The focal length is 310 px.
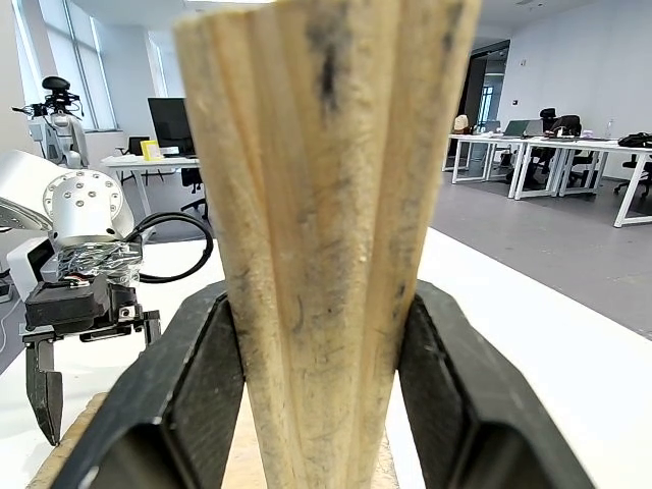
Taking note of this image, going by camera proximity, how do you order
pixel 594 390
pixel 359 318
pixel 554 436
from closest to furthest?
pixel 554 436
pixel 359 318
pixel 594 390

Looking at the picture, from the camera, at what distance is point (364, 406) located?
0.08m

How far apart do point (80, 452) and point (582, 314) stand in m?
0.44

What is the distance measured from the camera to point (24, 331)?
215 millimetres

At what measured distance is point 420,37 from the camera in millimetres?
51

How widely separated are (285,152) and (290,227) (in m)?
0.01

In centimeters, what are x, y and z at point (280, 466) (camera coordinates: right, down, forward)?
(-1.3, 6.2, 9.6)

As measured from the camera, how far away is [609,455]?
20.3 cm

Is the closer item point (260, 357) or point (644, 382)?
point (260, 357)

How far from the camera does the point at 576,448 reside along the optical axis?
0.21 m

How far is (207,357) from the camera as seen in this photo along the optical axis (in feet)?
0.20

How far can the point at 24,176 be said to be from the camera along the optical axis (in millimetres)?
259

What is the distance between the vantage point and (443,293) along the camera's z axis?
0.07 m

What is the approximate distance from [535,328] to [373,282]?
1.134 ft

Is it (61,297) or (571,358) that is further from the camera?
(571,358)

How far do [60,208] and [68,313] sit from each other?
0.11m

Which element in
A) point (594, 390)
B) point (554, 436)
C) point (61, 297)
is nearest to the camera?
point (554, 436)

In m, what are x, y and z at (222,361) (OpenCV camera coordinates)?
(-0.022, 0.021, 0.069)

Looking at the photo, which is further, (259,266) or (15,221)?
(15,221)

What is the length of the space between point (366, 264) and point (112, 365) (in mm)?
357

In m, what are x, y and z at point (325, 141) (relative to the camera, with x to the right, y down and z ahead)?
(0.001, -0.022, 0.056)

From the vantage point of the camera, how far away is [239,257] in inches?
2.56

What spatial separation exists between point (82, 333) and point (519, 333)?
0.39 m
